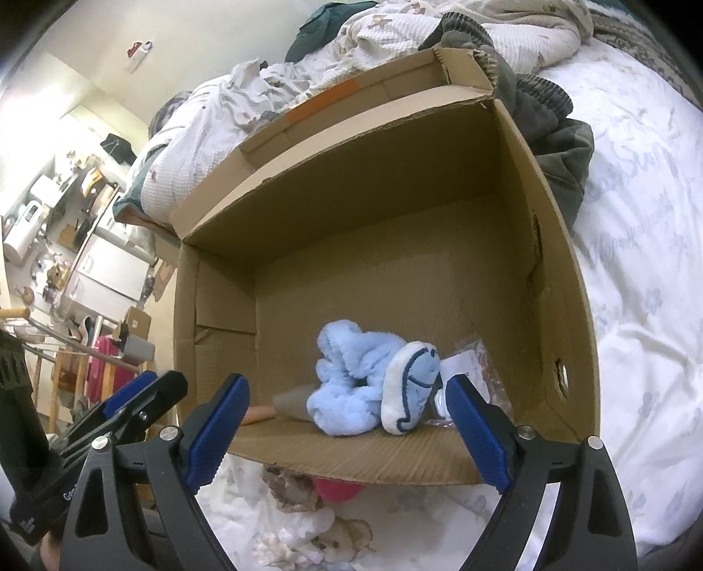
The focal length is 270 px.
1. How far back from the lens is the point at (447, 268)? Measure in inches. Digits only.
8.1
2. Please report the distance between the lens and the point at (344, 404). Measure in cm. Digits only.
18.1
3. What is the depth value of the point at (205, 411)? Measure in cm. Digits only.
8.2
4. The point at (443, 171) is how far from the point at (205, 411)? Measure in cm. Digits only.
19.9
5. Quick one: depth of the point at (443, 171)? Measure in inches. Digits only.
6.7
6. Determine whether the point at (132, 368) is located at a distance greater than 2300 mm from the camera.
No.
